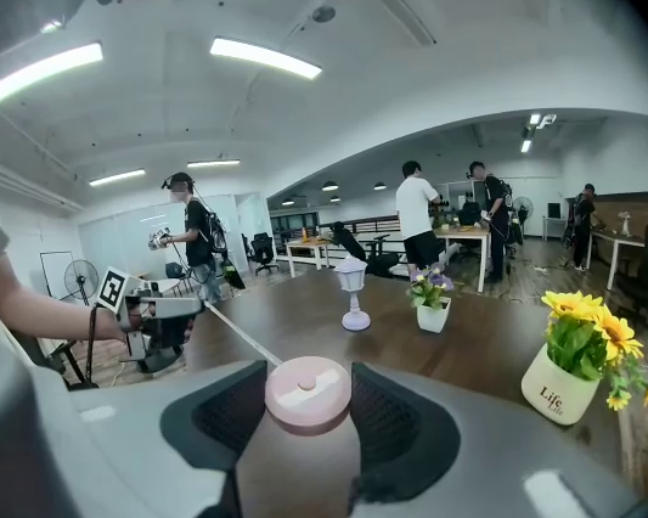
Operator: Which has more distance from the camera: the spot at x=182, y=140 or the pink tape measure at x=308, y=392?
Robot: The spot at x=182, y=140.
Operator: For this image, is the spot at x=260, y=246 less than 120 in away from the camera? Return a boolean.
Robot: False
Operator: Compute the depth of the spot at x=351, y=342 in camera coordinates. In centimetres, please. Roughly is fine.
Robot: Approx. 41 cm.
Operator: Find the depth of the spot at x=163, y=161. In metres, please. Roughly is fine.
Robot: Approx. 3.29 m.
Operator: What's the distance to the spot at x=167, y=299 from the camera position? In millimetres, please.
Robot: Approx. 224 mm.
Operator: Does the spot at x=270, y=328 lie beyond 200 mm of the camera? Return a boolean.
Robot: True
